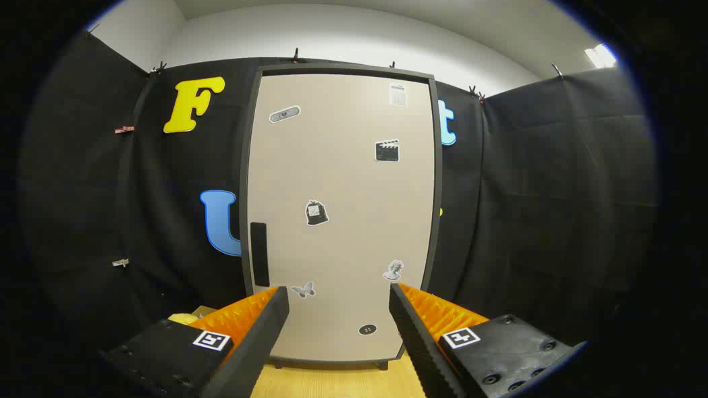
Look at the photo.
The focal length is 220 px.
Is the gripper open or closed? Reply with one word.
Open
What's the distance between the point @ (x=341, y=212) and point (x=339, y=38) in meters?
~1.309 metres
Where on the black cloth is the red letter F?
The F is yellow, at upper left.
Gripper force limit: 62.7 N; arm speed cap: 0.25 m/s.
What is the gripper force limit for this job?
The gripper force limit is 62.7 N.
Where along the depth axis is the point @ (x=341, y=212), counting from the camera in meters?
~0.392 metres
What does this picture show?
A two-fingered gripper faces a beige cabinet door with a dark frame and several stickers, with black cloth and colourful letters around it.
